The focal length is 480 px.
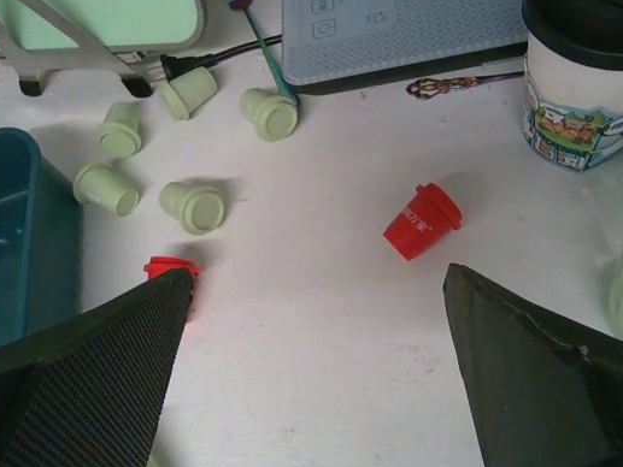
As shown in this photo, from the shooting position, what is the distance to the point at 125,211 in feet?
1.209

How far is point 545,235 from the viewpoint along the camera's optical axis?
0.943 ft

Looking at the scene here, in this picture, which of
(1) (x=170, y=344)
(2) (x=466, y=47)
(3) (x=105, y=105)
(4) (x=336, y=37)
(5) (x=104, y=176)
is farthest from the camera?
(3) (x=105, y=105)

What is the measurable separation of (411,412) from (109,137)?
304mm

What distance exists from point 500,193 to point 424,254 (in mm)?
65

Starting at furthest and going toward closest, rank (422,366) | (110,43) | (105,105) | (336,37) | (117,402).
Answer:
(105,105)
(110,43)
(336,37)
(422,366)
(117,402)

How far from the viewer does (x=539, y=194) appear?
11.77 inches

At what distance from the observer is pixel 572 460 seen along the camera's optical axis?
0.246 feet

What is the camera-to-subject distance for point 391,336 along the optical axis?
0.285 meters

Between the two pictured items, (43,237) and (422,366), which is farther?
(43,237)

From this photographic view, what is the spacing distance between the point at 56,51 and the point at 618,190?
449mm

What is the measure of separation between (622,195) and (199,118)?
0.317m

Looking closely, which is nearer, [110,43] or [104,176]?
[104,176]

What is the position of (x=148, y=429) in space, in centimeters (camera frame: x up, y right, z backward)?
(-4.9, -4.0, -11.9)

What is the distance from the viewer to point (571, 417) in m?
0.075

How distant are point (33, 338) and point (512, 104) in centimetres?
33.0

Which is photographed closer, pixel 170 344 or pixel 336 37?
pixel 170 344

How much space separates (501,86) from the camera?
0.340m

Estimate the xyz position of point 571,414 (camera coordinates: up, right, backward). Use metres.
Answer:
(-0.029, 0.042, -0.075)

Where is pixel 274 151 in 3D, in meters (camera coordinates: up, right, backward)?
(0.064, -0.029, -0.366)

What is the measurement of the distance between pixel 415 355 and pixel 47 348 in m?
0.226

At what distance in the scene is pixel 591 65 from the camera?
0.210 m

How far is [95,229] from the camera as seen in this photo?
376 millimetres
